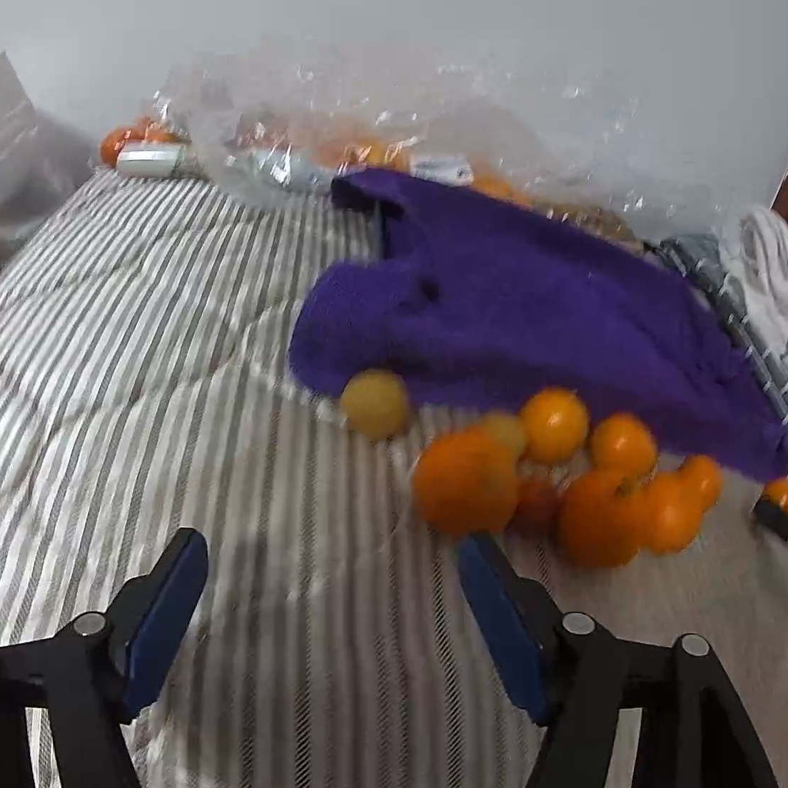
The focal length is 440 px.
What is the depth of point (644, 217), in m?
0.368
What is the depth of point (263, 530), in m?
0.149
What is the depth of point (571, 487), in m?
0.159
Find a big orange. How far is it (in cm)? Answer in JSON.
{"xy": [465, 485], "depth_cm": 14.3}
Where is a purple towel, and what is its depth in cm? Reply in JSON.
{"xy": [489, 301], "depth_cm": 25.6}
